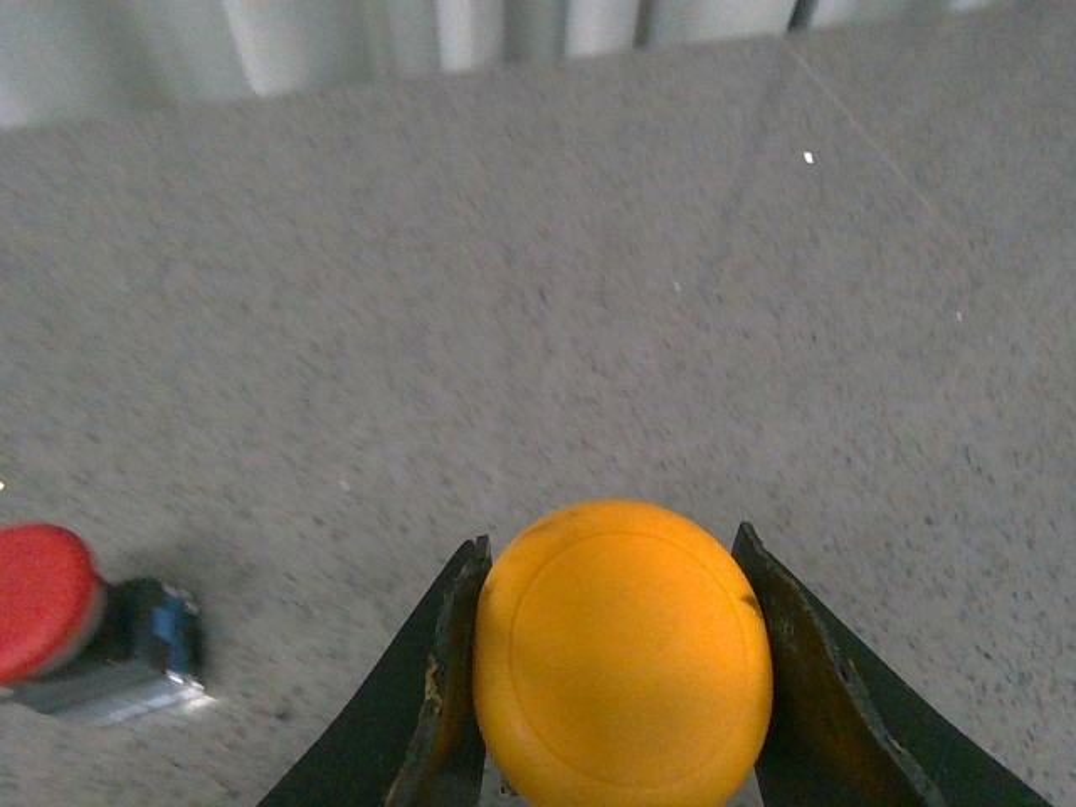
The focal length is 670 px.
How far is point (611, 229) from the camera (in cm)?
34.3
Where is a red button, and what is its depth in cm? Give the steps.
Location: (51, 584)
Edge pixels: (52, 527), (52, 666)
Size in pixels = 666 - 527 = 139 px
Physical size ≈ 3.1 cm
Distance = focal length × physical size / size in pixels = 670 × 3.1 / 139 = 14.9 cm
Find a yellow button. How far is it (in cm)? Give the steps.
Location: (626, 673)
Edge pixels: (476, 654), (769, 654)
Size in pixels = 769 - 476 = 293 px
Physical size ≈ 3.4 cm
Distance = focal length × physical size / size in pixels = 670 × 3.4 / 293 = 7.8 cm
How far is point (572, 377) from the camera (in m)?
0.286
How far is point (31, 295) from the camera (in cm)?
30.0
